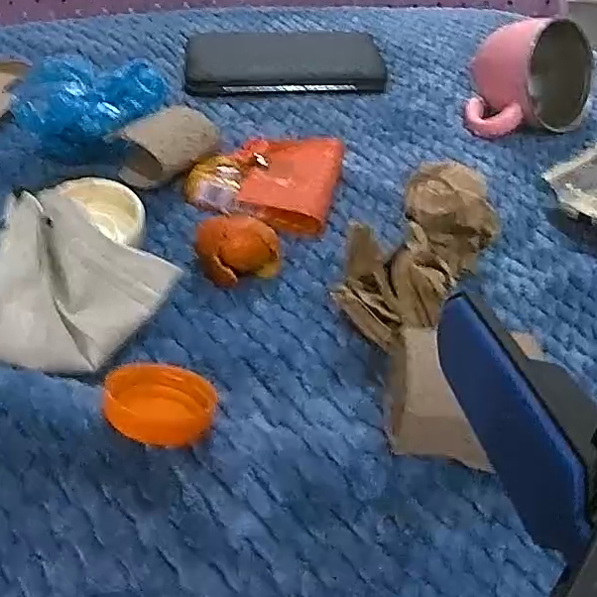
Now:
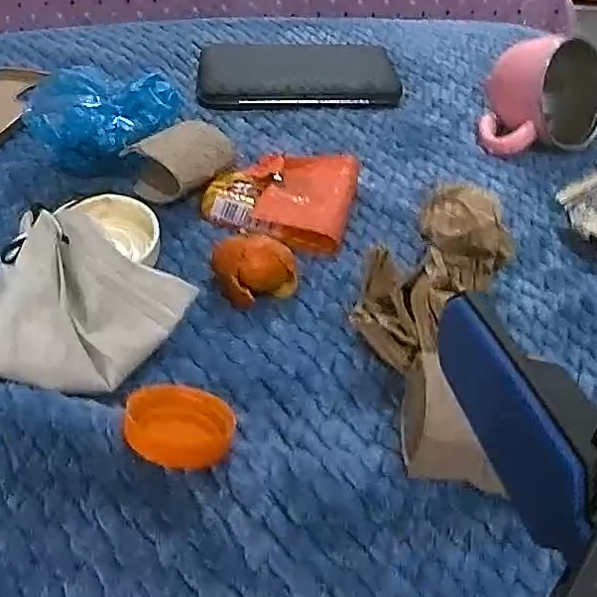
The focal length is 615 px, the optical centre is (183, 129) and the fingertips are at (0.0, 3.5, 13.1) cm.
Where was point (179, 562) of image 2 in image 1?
[159, 540]
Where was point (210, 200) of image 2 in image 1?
[195, 184]
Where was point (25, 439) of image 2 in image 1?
[7, 419]
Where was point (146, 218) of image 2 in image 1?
[130, 202]
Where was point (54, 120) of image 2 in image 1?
[38, 107]
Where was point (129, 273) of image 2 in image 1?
[114, 255]
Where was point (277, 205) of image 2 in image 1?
[261, 188]
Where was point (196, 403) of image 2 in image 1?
[178, 381]
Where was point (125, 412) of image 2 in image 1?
[106, 390]
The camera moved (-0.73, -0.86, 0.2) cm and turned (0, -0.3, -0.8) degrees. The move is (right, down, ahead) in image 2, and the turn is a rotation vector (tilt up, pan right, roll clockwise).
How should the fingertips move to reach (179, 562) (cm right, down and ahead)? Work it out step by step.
Match in image 1: (159, 540)
Lens distortion: too large to triangulate
Depth ~ 16.7 cm
Right of the camera ~ -0.2 cm
Down from the camera ~ 14.4 cm
Offset = (right, down, depth) - fingertips = (-0.2, 14.4, 16.7) - (0.0, 3.5, 13.1) = (-0.2, 10.9, 3.6) cm
Would the fingertips close on that exact spot? no
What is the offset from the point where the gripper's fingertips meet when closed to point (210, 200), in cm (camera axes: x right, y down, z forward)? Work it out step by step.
Match in image 1: (195, 184)
Lens distortion: small
Corrected for the turn = (195, 184) rotated by (0, 0.3, 0.8) degrees = (197, 184)
Disparity in y = 184 - 200 = -16 px
Pixels from centre = 184 - 129 = 55 px
Depth = (focal length * move down - pixels from centre * move ahead) / disparity = (615 * (-0.86) - 55 * 0.2) / (-16) = (-528.9 - 11) / (-16) = -539.9 / (-16) = 33.7 cm
Right of the camera = (x - centre x) * depth / focal length = (210 - 183) * 33.7 / 615 = 1.5 cm
Down from the camera = (y - centre y) * depth / focal length = (200 - 129) * 33.7 / 615 = 3.9 cm
Offset = (right, down, depth) - fingertips = (1.5, 3.9, 33.7) - (0.0, 3.5, 13.1) = (1.5, 0.4, 20.6) cm
Would the fingertips close on that exact spot? no
